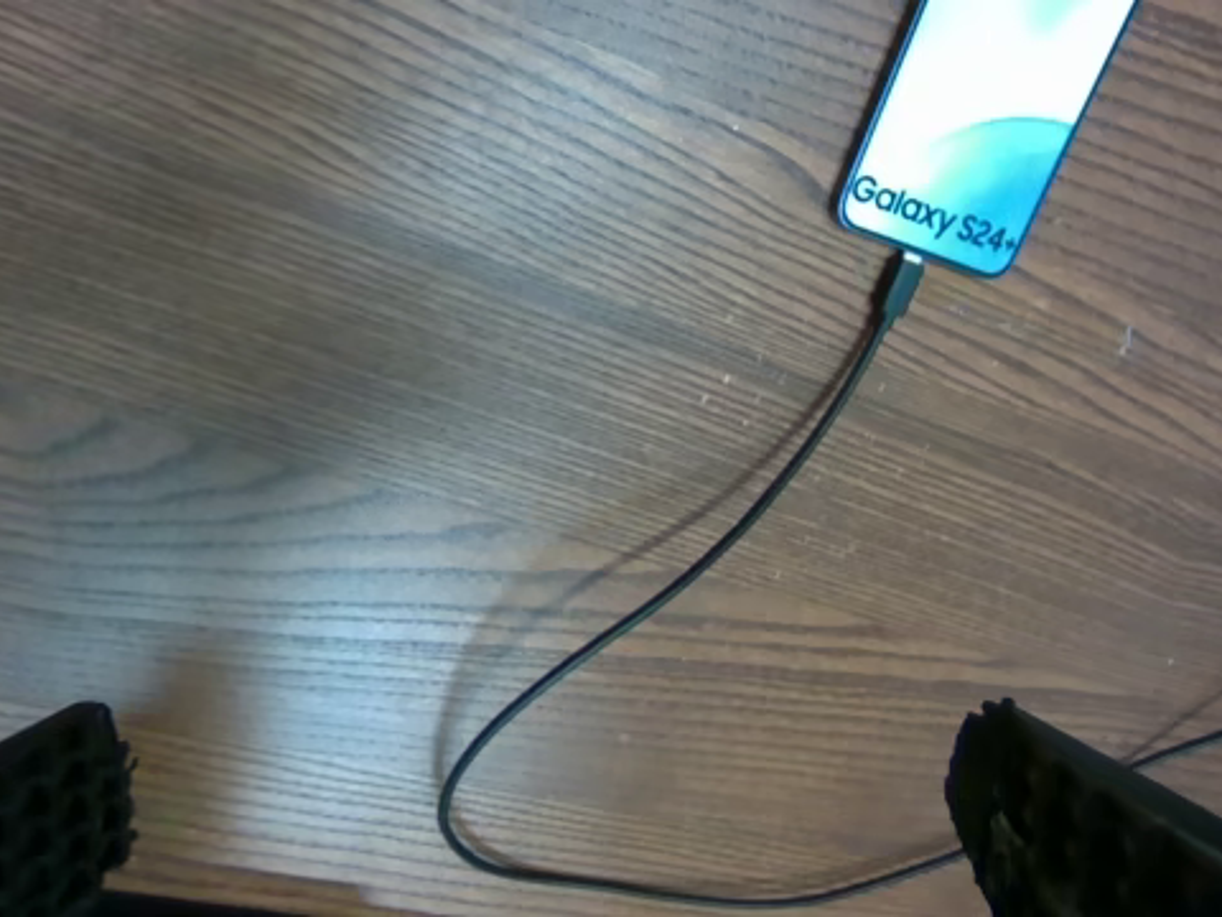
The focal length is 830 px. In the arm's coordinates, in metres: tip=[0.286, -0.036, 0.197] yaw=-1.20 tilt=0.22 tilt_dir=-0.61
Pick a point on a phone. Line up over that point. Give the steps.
Phone: at (1006, 59)
Where the gripper would land: (413, 363)
Offset right in the image ~ 0.199 m
Offset up in the image ~ 0.102 m
Image right, in the arm's axes = (cos(yaw), sin(yaw)) = (cos(-1.20), sin(-1.20)) = (0.362, -0.932)
Image up, in the arm's axes = (-sin(yaw), cos(yaw)) = (0.932, 0.362)
Move = offset right * image right + offset up * image up = 0.199 * (0.362, -0.932) + 0.102 * (0.932, 0.362) = (0.167, -0.149) m
Target = tip + move = (0.286, -0.036) + (0.167, -0.149) = (0.453, -0.185) m
Length of the move = sqrt(0.167**2 + (-0.149)**2) = 0.224 m
Lined up already (within 0.02 m)? 0.224 >= 0.02, so no
